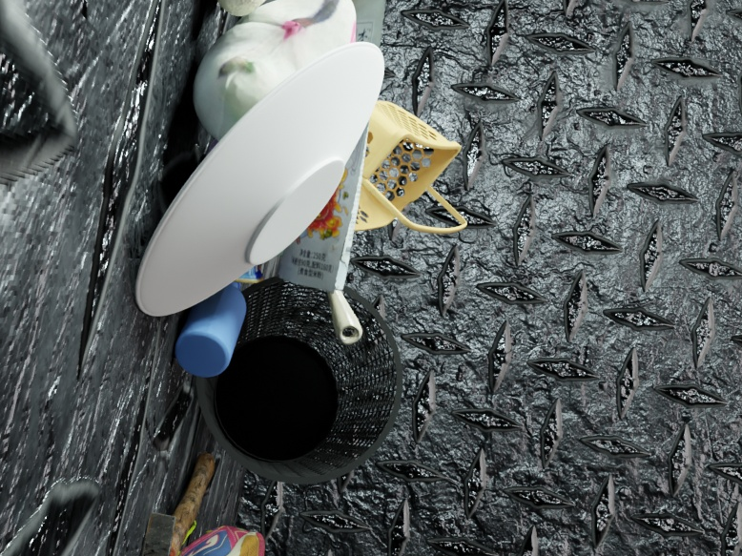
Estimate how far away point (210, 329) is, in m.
0.76
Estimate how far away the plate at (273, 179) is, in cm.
57.5
